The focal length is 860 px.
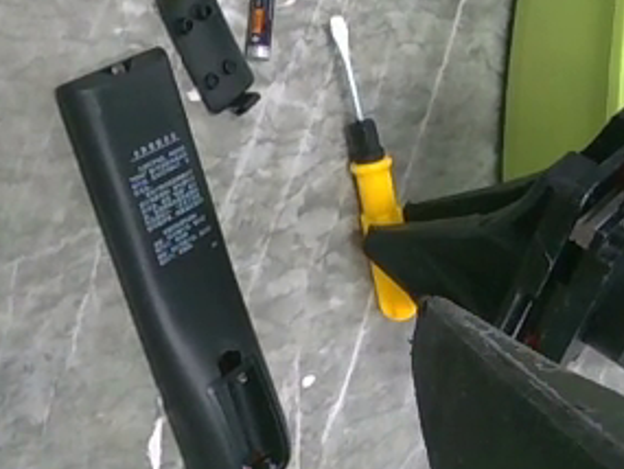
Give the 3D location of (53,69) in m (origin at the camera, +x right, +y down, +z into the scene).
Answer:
(-0.090, -0.058, 0.290)

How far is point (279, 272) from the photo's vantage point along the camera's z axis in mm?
379

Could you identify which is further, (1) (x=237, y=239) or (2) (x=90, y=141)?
(1) (x=237, y=239)

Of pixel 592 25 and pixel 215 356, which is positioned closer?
pixel 215 356

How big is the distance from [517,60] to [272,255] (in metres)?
0.20

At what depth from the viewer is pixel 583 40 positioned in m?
0.45

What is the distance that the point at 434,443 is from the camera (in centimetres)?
13.9

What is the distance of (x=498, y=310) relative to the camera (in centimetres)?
34.6

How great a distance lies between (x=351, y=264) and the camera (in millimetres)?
414

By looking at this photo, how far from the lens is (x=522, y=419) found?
105mm

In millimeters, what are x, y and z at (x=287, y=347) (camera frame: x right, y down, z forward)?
(-12, 50, 386)

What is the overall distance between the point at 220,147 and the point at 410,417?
0.19m

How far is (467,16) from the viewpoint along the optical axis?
1.556ft

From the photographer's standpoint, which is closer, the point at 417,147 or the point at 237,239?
the point at 237,239

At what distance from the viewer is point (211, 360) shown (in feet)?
1.07

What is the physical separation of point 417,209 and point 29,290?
19.3 centimetres

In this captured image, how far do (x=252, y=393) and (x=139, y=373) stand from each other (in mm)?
47

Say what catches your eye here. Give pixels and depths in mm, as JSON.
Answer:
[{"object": "green tray", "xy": [550, 29], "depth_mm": 471}, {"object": "short black cover", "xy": [202, 36], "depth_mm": 335}]
